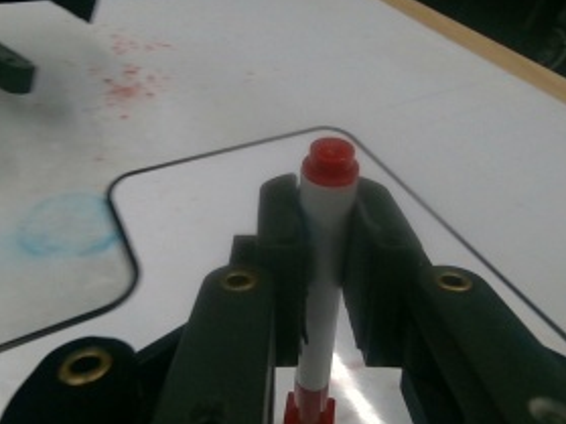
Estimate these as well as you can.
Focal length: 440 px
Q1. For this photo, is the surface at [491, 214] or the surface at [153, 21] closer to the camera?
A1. The surface at [491, 214]

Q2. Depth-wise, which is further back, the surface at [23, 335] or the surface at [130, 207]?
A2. The surface at [130, 207]

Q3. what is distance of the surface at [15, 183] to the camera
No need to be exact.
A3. 237 millimetres

